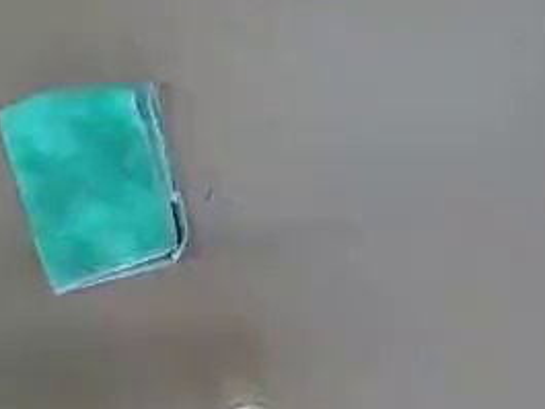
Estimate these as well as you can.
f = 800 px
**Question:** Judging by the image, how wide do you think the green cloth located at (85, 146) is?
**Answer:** around 11.2 centimetres

